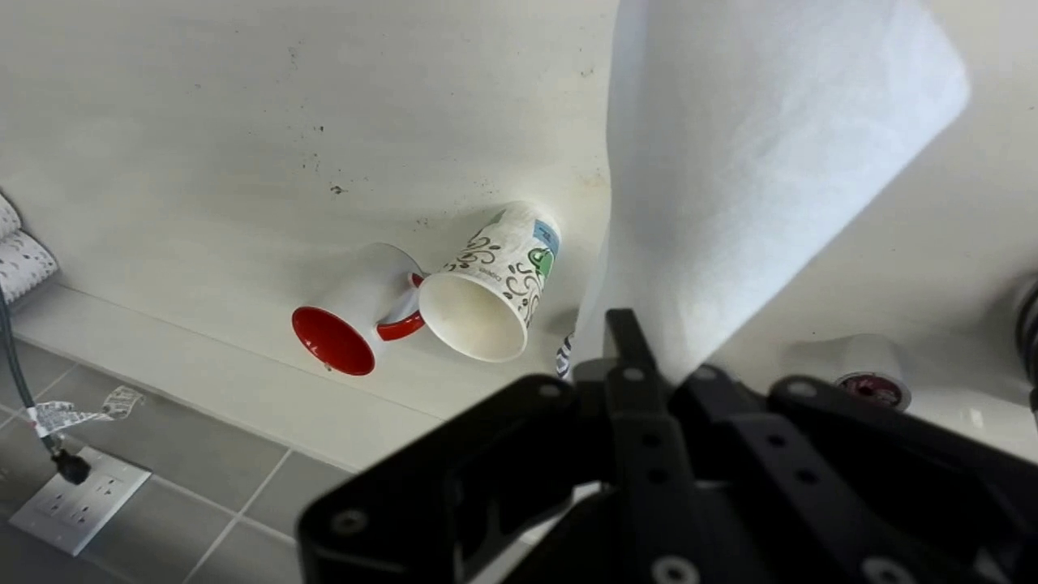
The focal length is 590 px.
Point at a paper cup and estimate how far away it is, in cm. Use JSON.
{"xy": [470, 327], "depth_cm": 47.2}
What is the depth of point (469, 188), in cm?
50.6
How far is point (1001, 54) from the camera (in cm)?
30.4
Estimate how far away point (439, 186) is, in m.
0.517
